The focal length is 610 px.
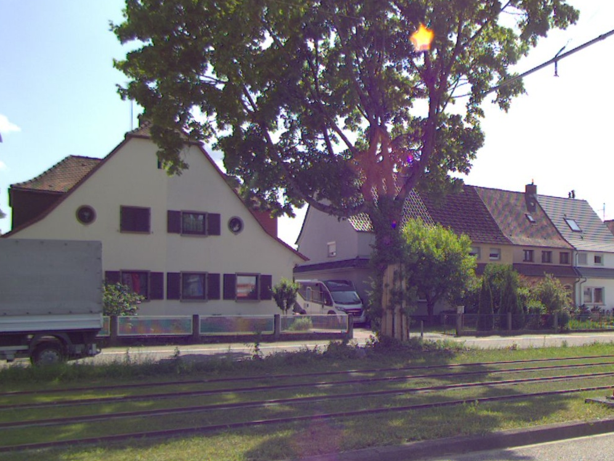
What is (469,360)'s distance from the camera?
14.4 metres

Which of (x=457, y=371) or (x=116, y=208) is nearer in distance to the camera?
(x=457, y=371)

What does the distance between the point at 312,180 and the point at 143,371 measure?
23.7 feet

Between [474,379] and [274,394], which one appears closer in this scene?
[274,394]

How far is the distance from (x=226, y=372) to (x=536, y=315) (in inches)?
885

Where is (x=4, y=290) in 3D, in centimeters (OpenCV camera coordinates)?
(-626, 124, 1339)

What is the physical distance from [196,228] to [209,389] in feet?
64.7

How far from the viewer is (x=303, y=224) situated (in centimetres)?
4477

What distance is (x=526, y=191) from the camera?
163 feet

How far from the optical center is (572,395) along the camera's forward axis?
8382 mm

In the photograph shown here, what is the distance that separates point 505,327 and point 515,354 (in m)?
14.3

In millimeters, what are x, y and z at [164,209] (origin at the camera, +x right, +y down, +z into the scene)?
(-6412, -838, 28882)

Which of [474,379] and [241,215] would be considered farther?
[241,215]

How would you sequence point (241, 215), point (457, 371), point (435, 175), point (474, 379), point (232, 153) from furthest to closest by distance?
point (241, 215) > point (435, 175) > point (232, 153) > point (457, 371) > point (474, 379)

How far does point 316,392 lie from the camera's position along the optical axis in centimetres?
960

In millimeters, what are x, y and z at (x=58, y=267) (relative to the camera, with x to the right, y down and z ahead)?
(-5349, 812, 13879)

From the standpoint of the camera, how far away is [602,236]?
48757 mm

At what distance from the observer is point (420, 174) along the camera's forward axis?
18947 millimetres

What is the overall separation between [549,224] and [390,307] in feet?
112

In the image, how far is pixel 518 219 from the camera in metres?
46.0

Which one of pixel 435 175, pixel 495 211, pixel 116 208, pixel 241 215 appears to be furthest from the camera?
pixel 495 211

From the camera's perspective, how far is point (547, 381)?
1070 cm

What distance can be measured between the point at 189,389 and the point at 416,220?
91.1 feet
